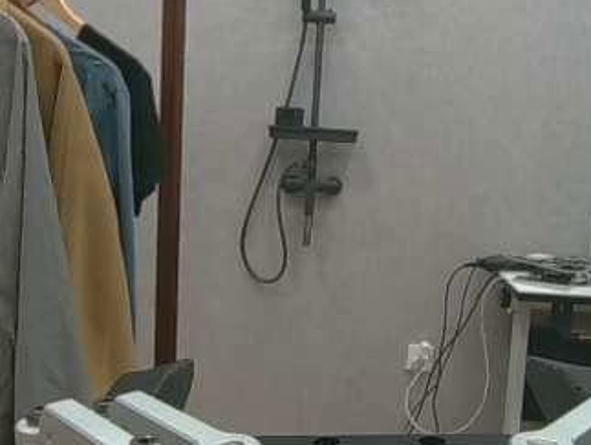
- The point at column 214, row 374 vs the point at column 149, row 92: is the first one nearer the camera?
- nope
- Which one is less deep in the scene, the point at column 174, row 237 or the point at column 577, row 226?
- the point at column 174, row 237
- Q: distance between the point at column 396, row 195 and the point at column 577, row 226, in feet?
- 2.0 ft
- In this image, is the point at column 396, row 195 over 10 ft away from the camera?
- nope
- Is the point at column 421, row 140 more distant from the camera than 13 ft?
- nope
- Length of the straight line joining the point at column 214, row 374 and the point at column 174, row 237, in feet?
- 3.3 ft
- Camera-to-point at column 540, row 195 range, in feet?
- 7.6 ft
